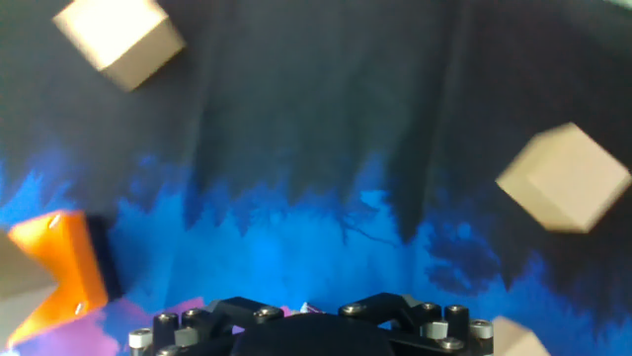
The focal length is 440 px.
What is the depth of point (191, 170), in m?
0.404
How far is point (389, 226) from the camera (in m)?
0.403
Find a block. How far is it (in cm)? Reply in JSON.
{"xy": [565, 179], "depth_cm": 35.0}
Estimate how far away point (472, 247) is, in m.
0.402
